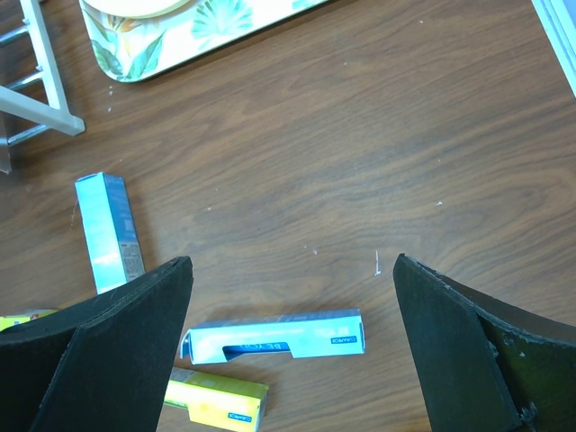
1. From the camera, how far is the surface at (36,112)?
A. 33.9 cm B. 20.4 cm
A
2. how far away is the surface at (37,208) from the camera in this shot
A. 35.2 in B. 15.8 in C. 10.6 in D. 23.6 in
B
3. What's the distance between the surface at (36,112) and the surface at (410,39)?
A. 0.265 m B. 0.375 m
B
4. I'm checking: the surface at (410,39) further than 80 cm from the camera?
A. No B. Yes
A
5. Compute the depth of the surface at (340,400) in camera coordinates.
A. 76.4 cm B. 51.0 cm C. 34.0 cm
C
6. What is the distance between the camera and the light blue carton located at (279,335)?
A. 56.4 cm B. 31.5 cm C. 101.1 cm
B
